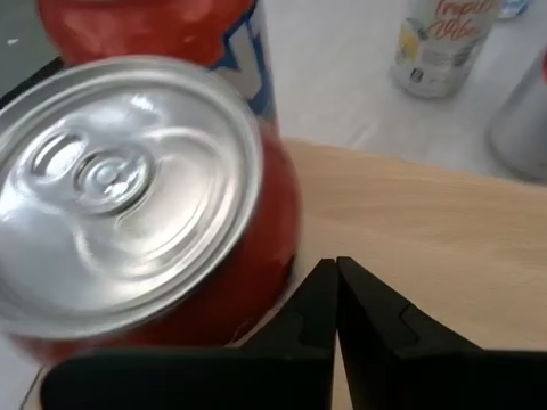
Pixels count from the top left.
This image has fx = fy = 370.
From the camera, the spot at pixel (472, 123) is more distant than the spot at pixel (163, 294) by 180 millimetres.
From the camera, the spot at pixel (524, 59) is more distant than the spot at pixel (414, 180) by 94 millimetres.
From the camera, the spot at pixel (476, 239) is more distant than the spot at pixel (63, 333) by 94 millimetres.
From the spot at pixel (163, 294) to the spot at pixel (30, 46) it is 1648 millimetres.
